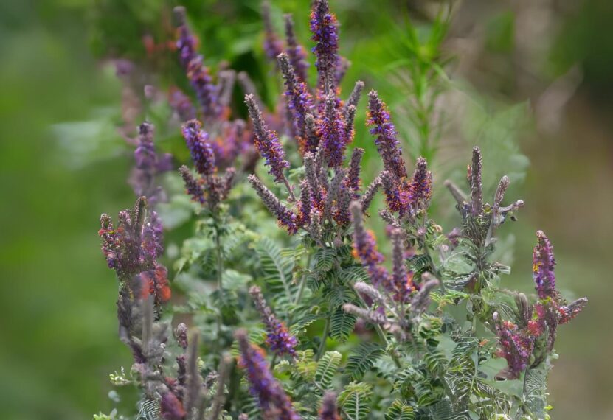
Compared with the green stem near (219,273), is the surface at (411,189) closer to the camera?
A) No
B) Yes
B

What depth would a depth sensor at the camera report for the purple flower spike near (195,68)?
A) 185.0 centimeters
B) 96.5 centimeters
B

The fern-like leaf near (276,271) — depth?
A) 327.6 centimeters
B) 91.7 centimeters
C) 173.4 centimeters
B

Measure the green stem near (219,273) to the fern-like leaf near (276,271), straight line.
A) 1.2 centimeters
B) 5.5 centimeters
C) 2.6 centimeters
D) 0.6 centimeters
B

